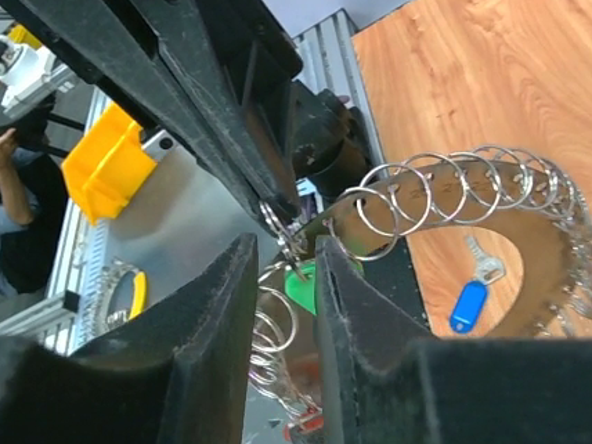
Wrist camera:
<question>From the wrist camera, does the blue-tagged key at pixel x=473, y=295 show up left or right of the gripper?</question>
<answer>right</answer>
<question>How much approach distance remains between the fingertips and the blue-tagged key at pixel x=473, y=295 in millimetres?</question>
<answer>141 mm</answer>
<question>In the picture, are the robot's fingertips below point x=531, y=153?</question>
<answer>yes</answer>
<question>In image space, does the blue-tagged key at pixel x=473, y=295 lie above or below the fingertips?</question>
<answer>below</answer>
